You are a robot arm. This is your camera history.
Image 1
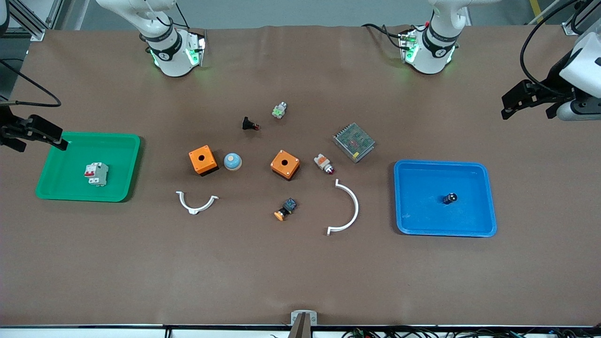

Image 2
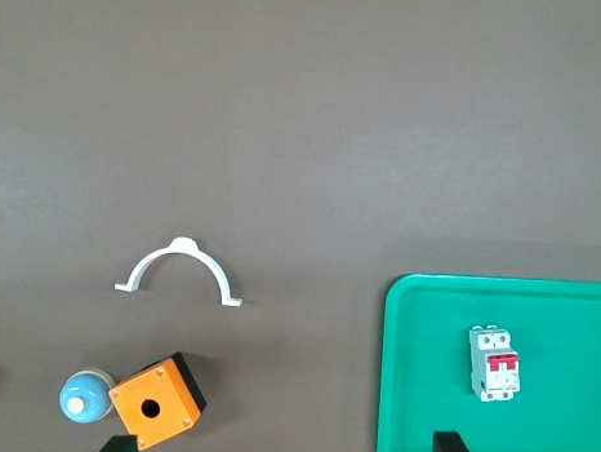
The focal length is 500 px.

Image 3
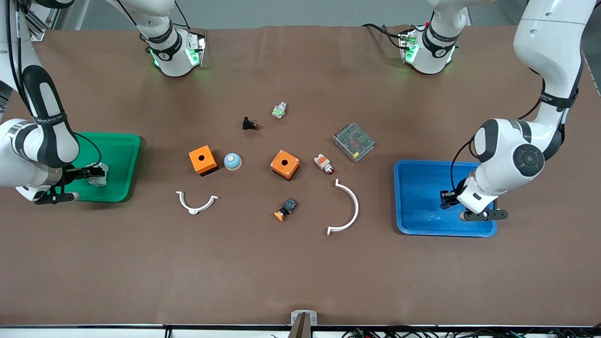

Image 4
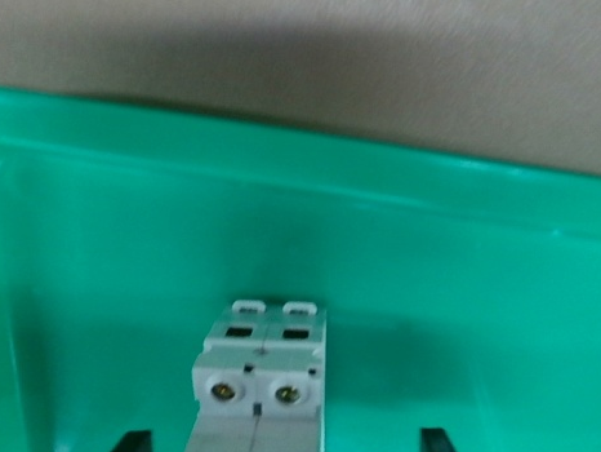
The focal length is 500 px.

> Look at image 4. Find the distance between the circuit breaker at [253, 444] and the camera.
13.0 cm.
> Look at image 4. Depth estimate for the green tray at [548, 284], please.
16.2 cm.
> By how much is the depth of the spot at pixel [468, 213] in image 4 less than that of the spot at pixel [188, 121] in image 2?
47.5 cm.
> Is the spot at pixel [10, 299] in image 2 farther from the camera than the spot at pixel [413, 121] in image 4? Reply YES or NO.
YES.
